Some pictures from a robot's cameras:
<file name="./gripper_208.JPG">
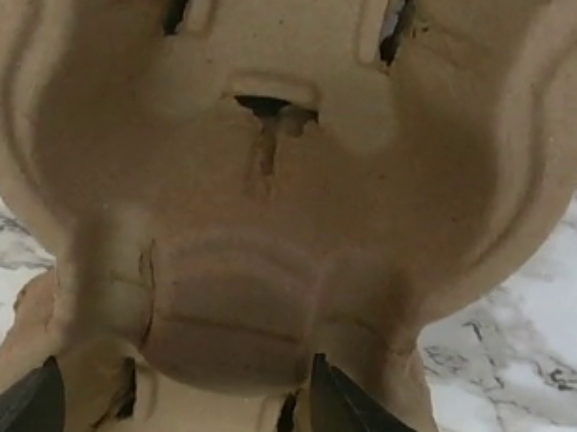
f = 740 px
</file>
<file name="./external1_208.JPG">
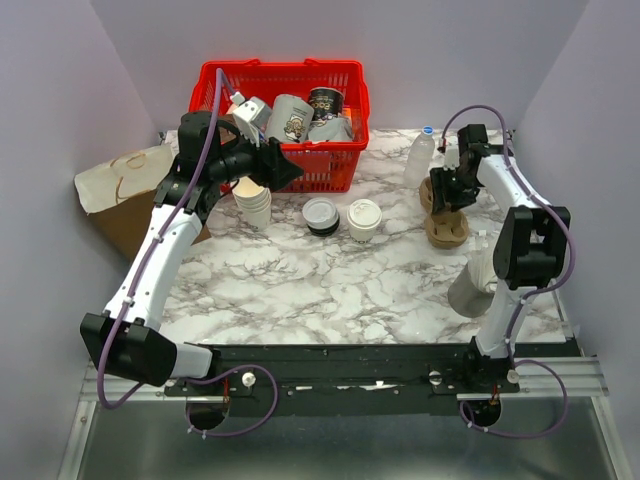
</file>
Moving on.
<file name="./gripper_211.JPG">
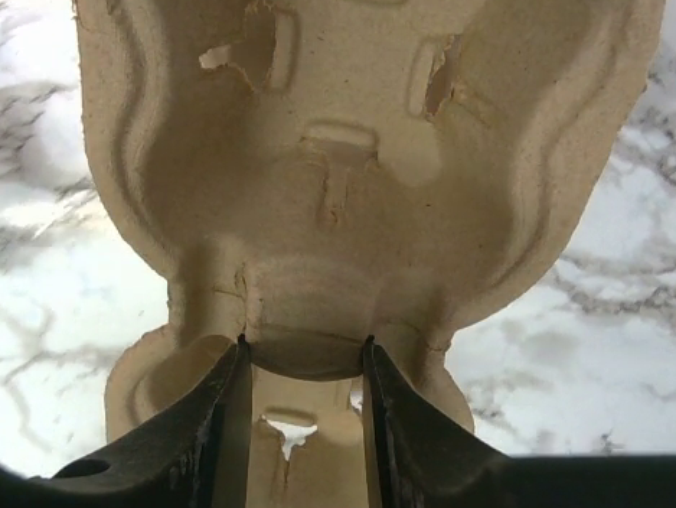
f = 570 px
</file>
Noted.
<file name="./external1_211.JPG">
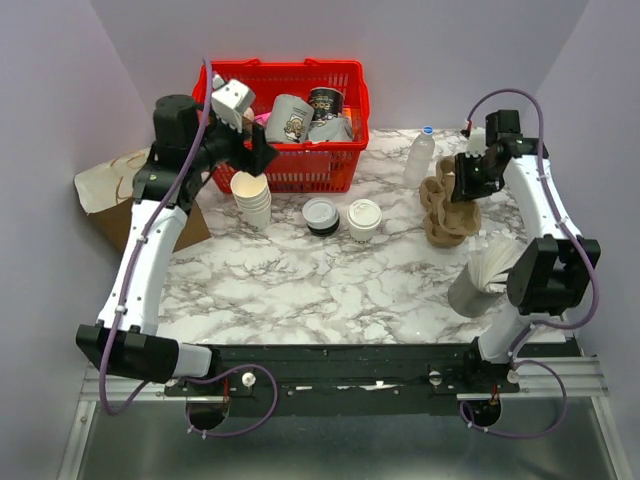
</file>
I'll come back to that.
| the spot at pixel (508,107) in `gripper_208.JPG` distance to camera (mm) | 126 |
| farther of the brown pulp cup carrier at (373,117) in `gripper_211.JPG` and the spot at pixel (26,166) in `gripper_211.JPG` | spot at pixel (26,166) in `gripper_211.JPG` |
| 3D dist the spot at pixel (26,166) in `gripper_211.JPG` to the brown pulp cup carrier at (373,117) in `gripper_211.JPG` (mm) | 230 |
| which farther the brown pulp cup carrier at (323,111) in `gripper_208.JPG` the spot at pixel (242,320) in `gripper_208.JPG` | brown pulp cup carrier at (323,111) in `gripper_208.JPG` |
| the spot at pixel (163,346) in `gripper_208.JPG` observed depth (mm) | 139 |
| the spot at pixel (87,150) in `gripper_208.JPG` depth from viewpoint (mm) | 138 |
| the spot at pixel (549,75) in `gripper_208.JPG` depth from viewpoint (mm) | 122 |
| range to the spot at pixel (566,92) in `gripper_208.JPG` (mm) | 123 |
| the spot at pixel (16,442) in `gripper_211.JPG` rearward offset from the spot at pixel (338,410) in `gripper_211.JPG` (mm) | 196 |
